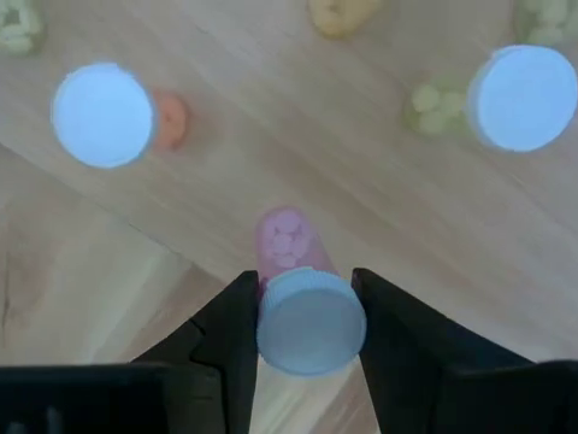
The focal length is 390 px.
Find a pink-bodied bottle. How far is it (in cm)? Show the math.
Pixel: (310, 336)
Opposite edges: (261, 292), (354, 292)
Size in pixels = 354 - 261 = 93 px
True size: about 2.1 cm
Depth = focal length * true size / size in pixels = 390 * 2.1 / 93 = 8.8 cm
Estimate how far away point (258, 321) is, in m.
0.086
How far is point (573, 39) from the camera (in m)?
0.152
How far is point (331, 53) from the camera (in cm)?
15.4
